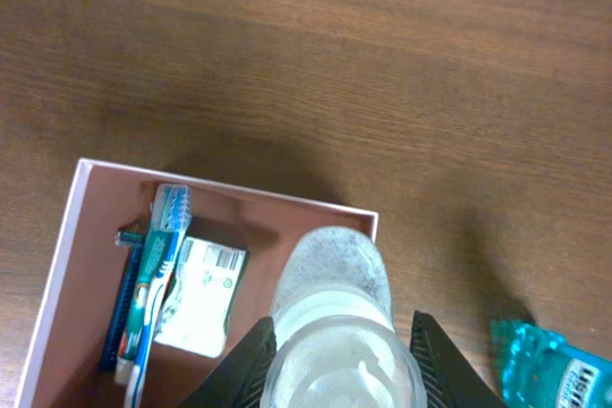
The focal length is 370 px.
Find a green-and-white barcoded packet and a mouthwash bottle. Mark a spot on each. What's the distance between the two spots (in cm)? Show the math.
Green-and-white barcoded packet: at (192, 329), depth ≈ 28.1 cm
Mouthwash bottle: at (554, 375), depth ≈ 25.8 cm
Gap across the image ≈ 26.6 cm
Depth gap = 28.1 − 25.8 = 2.3 cm
Distance = √(gap across the image² + depth gap²) = √(26.6² + 2.3²) = 26.7 cm
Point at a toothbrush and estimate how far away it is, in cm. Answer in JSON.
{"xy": [171, 221], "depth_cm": 27.3}
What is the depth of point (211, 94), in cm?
33.1
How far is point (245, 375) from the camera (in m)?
0.07
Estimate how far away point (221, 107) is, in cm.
33.0
